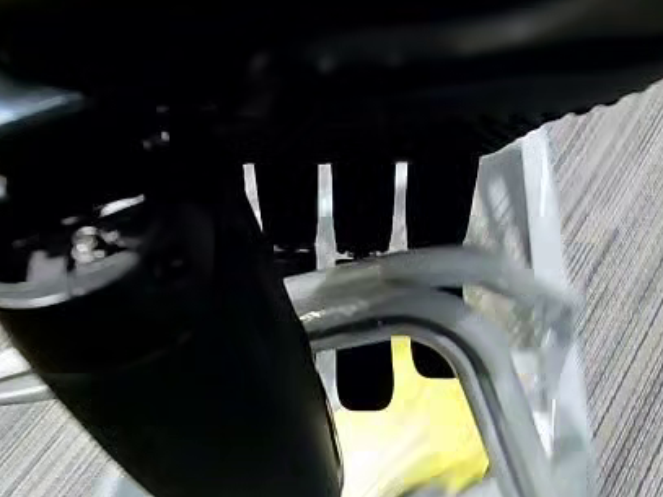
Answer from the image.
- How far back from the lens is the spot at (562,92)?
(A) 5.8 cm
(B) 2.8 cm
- (A)
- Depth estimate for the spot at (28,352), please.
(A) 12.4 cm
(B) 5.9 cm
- (B)
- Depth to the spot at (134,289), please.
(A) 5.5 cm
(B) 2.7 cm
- (A)
